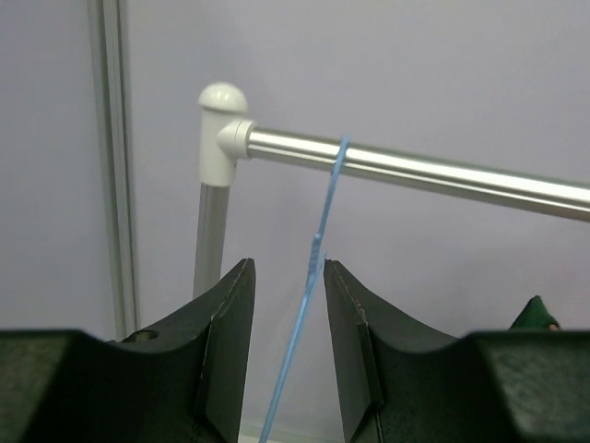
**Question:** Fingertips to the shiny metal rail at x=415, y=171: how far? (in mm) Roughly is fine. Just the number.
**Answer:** 100

